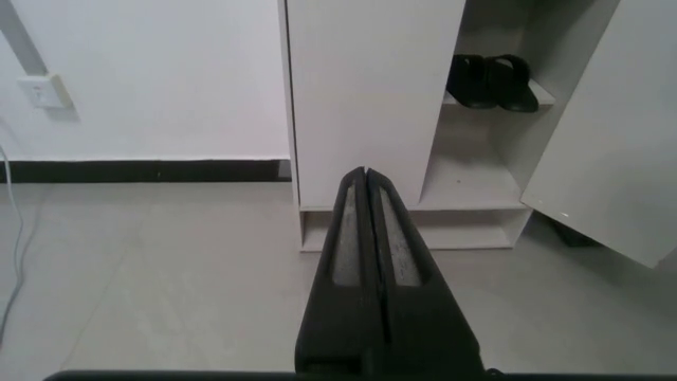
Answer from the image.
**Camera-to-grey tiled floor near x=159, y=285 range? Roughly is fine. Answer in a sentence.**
Seen from the camera, the grey tiled floor near x=159, y=285 lies at a depth of 709 millimetres.

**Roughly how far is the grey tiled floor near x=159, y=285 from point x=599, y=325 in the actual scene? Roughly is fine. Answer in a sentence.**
The segment joining the grey tiled floor near x=159, y=285 and point x=599, y=325 has a length of 884 millimetres.

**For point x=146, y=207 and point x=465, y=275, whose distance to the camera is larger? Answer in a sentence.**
Checking point x=146, y=207 against point x=465, y=275, the farther from the camera turns out to be point x=146, y=207.

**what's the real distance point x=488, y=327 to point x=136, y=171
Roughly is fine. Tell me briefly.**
The Euclidean distance from point x=488, y=327 to point x=136, y=171 measures 909 millimetres.

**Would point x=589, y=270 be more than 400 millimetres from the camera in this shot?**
yes

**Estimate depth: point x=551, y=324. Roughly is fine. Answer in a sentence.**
Seen from the camera, point x=551, y=324 lies at a depth of 665 millimetres.

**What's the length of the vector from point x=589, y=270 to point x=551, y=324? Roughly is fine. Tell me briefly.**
Straight-line distance, point x=589, y=270 to point x=551, y=324: 192 millimetres.

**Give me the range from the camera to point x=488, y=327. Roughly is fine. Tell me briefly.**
The distance from the camera to point x=488, y=327 is 657 millimetres.

